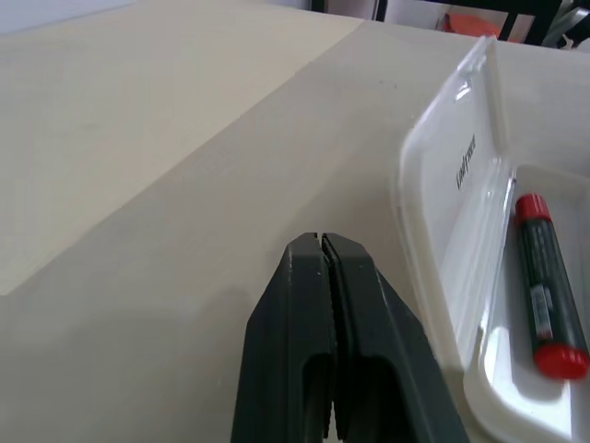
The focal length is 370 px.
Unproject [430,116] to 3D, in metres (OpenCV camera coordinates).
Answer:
(0.043, -0.034, 0.114)

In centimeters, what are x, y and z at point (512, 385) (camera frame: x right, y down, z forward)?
(8.4, 6.3, 13.7)

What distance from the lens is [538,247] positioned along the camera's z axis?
0.582 ft

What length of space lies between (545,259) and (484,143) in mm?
73

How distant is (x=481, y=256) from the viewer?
17.2 cm

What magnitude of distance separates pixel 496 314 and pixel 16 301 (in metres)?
0.221

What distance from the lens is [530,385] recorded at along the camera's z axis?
0.140m

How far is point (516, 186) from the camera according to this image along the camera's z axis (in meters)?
0.229

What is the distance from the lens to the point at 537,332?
0.144m

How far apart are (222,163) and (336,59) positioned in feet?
0.832

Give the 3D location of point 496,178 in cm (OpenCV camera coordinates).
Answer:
(12.4, -2.7, 22.0)

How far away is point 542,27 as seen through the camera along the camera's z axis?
94.9cm

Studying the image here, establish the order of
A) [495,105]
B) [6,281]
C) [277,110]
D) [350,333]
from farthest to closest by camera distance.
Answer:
[277,110]
[495,105]
[6,281]
[350,333]

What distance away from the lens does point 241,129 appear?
0.296m

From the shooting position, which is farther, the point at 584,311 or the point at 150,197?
the point at 150,197

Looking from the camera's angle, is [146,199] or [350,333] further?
[146,199]

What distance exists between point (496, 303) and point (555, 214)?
0.096 meters

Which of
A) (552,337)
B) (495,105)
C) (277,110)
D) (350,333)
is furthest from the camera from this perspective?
(277,110)

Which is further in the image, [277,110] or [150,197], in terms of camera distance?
[277,110]

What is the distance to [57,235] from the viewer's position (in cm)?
20.4

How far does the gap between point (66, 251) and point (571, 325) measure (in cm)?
24.2

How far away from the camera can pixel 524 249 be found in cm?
18.1

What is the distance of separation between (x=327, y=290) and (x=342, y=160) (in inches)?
8.19
